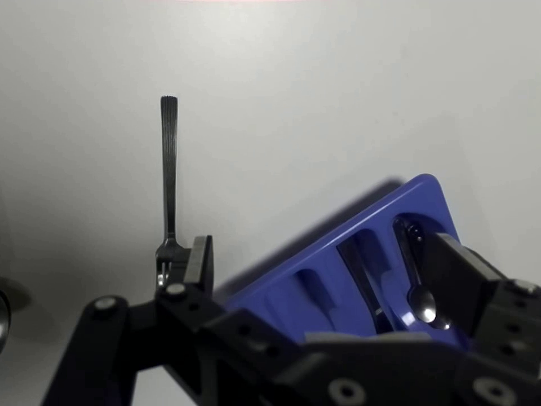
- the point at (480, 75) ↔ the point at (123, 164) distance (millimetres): 368
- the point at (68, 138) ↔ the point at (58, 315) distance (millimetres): 160
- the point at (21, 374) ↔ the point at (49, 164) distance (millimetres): 198
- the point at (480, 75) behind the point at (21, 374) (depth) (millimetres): 80
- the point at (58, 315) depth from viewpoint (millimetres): 336
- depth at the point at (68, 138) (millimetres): 303
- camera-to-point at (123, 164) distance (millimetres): 322
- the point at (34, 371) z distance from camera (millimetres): 340
